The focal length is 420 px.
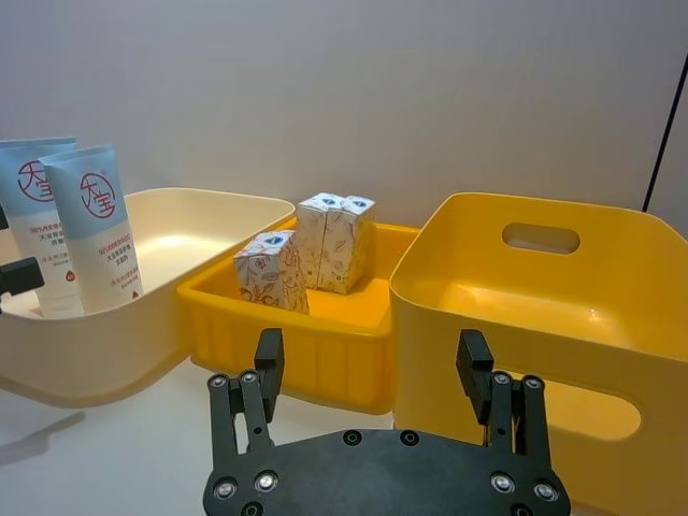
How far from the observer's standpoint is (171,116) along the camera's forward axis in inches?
23.34

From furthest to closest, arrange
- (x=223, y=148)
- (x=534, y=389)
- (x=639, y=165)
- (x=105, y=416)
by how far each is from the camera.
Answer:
(x=223, y=148), (x=639, y=165), (x=105, y=416), (x=534, y=389)

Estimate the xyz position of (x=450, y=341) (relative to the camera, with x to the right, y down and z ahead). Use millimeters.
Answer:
(57, 45, 229)

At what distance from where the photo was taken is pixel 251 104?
1.785 ft

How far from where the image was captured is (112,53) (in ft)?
1.929

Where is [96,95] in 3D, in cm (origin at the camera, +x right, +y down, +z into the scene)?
(-37.3, -24.3, 62.5)

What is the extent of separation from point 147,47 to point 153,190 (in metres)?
0.192

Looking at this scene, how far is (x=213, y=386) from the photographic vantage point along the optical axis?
5.62 inches

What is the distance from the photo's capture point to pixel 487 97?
1.453 feet

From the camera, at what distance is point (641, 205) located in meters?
0.428

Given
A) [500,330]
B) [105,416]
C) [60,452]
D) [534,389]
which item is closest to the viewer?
[534,389]

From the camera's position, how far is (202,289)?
0.358 m

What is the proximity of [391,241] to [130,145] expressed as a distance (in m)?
0.431

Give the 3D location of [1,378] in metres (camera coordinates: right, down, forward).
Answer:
(-0.276, 0.097, 0.336)

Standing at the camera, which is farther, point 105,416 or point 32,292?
point 32,292

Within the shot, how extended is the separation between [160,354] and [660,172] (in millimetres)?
494

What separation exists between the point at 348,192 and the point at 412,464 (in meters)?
0.448

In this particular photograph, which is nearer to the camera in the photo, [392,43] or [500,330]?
[500,330]

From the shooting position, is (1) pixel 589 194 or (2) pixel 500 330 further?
(1) pixel 589 194

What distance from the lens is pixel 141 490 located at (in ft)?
0.841

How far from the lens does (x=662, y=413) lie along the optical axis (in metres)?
0.198

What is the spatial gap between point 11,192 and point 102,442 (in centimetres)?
24.1

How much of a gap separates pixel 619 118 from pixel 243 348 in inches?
16.21
